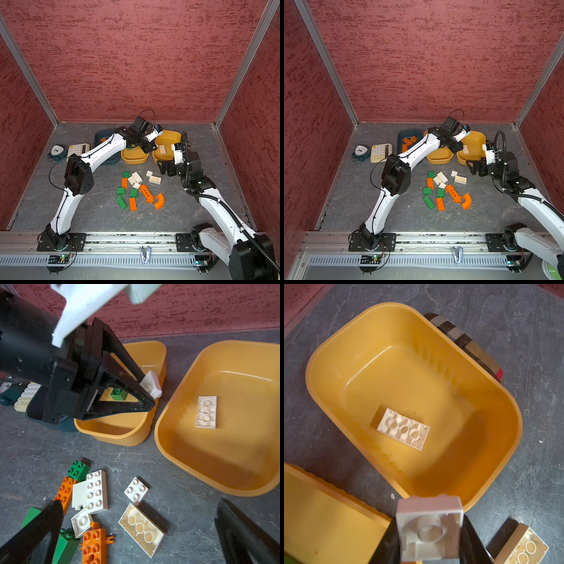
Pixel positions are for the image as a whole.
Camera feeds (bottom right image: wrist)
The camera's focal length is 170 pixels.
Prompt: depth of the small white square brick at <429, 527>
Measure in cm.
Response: approximately 8.2 centimeters

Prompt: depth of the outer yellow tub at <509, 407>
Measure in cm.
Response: approximately 19.9 centimeters

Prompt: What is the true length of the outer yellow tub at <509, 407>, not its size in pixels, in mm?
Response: approximately 245 millimeters

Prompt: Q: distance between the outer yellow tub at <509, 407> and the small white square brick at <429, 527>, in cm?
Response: approximately 16.8 centimeters

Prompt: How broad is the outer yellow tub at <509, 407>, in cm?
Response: approximately 16.3 centimeters

